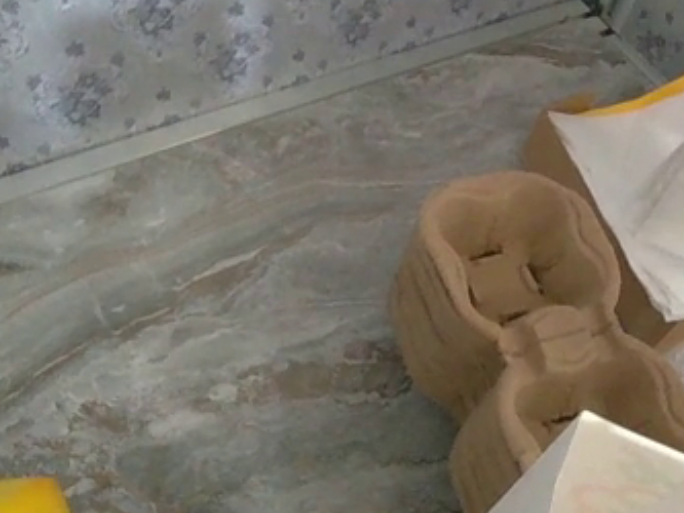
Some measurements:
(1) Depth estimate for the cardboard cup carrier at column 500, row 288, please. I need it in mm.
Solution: That's 471 millimetres.
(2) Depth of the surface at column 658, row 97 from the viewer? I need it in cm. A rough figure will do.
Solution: I'd estimate 66 centimetres.
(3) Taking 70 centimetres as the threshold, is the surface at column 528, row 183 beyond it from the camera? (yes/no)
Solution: no
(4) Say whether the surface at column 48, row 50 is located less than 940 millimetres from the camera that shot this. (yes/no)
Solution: yes
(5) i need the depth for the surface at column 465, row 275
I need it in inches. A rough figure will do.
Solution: 17 inches, roughly.
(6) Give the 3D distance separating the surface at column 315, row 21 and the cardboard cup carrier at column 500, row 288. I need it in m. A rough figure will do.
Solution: I'd say 0.30 metres.
